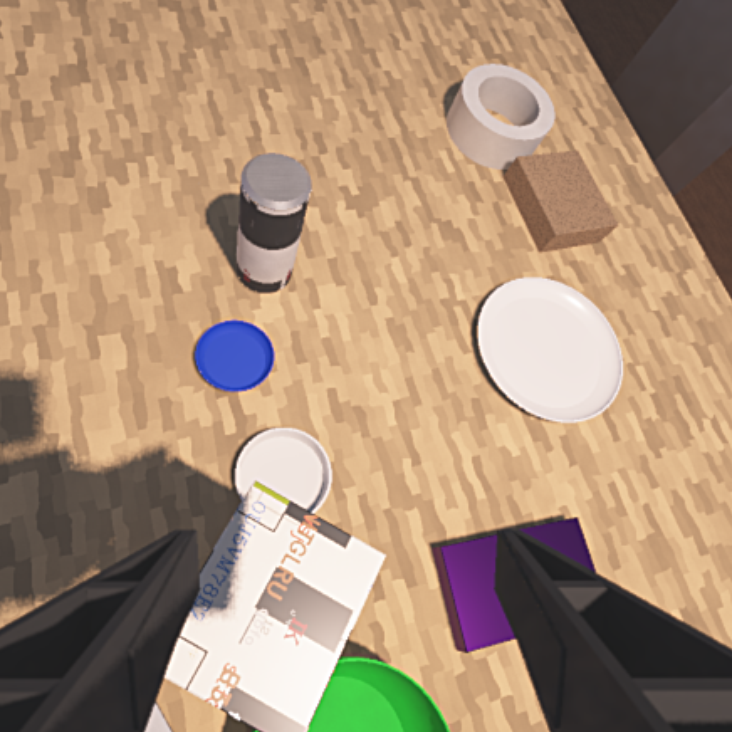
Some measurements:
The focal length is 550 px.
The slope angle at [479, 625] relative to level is 0 deg.
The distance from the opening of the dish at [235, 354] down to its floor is 11mm.
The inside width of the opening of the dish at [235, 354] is 65mm.
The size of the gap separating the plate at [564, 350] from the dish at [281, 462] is 179mm.
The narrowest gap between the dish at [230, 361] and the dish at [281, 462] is 40mm.
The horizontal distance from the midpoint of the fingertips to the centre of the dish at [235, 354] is 186mm.
